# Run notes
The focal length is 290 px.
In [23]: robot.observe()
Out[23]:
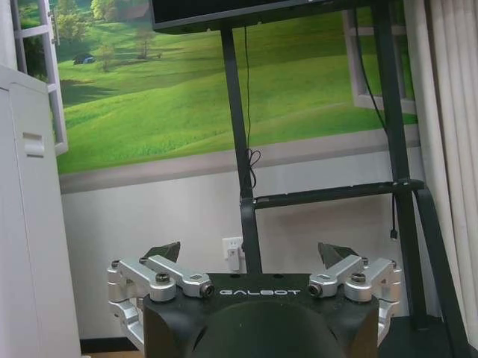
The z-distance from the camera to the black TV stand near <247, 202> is 92.6 centimetres.
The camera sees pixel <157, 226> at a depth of 118.7 centimetres.
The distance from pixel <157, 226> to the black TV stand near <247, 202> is 45.5 centimetres.
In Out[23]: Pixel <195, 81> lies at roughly 114.7 centimetres from the camera.
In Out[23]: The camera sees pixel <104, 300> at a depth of 119.1 centimetres.
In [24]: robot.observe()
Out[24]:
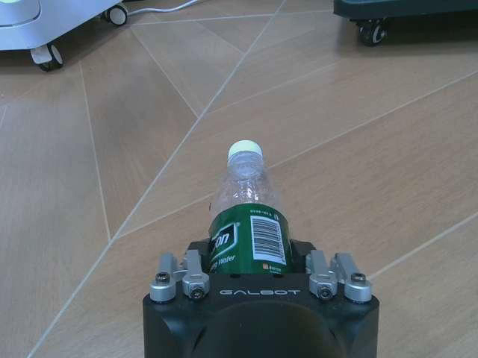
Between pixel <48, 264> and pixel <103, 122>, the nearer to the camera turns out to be pixel <48, 264>.
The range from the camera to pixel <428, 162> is 27.1 centimetres.
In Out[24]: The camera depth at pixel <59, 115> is 46.9 centimetres.
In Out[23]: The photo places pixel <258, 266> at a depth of 85.3 centimetres.
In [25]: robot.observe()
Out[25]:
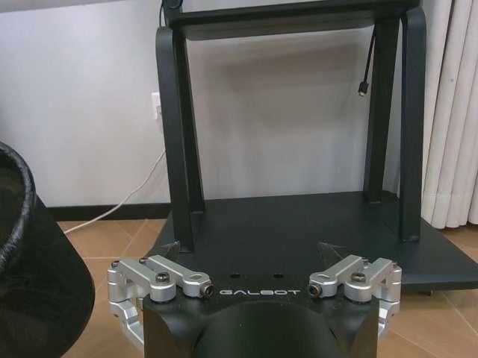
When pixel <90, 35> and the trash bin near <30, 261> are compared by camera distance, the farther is pixel <90, 35>.
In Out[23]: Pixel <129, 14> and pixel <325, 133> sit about 91.4 centimetres from each other.
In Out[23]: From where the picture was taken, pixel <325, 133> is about 109.2 centimetres away.
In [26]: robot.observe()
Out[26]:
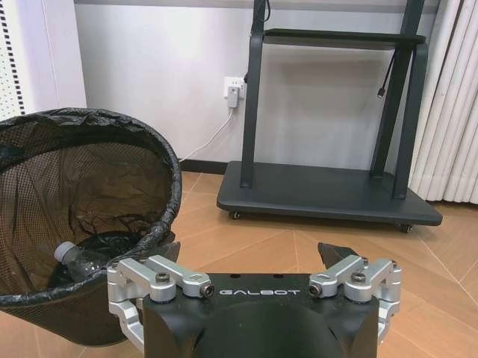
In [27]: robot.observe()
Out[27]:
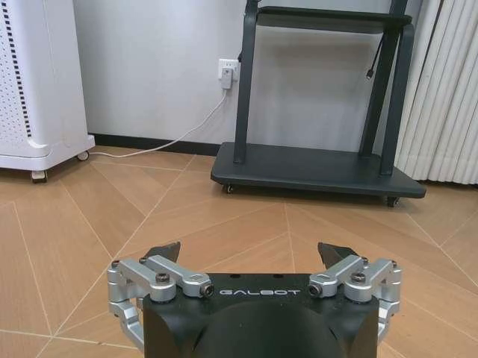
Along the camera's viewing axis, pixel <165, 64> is 127.3 centimetres out.
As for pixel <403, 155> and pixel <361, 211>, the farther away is pixel <403, 155>.
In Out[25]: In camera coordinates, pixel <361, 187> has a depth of 96.3 centimetres.
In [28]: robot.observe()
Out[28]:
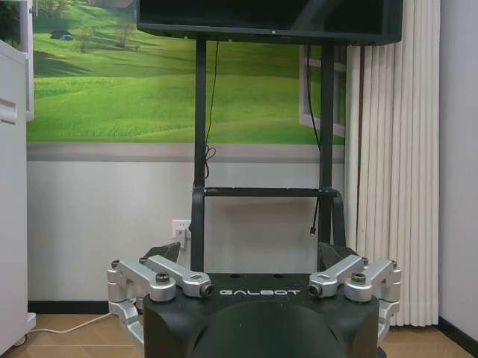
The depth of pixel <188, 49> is 127.2 centimetres.
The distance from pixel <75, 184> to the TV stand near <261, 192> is 83.7 centimetres.
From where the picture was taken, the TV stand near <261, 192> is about 102.3 centimetres away.
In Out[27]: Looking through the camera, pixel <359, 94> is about 124.1 centimetres away.
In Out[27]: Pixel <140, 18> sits 121.6 centimetres from the camera.
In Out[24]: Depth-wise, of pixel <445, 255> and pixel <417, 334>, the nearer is pixel <417, 334>.
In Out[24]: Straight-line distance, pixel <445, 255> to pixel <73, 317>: 28.1 centimetres.
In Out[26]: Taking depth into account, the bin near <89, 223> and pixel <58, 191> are 7.2 centimetres apart.
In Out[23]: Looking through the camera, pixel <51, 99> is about 121.7 centimetres away.
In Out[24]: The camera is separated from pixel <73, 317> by 22.2 centimetres.
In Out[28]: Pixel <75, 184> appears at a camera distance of 128.4 centimetres.
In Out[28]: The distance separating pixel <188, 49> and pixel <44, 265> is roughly 115.2 centimetres.
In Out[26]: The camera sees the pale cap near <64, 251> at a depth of 42.3 centimetres.
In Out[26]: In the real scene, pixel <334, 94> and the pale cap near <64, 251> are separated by 111.1 centimetres, point to point.
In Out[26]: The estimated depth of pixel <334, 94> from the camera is 119.3 centimetres.
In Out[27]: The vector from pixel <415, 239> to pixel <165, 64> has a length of 114.9 centimetres.
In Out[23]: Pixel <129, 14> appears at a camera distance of 117.1 centimetres.
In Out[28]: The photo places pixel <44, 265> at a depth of 129.5 centimetres.
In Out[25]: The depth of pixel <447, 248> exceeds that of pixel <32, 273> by 35.2 centimetres.
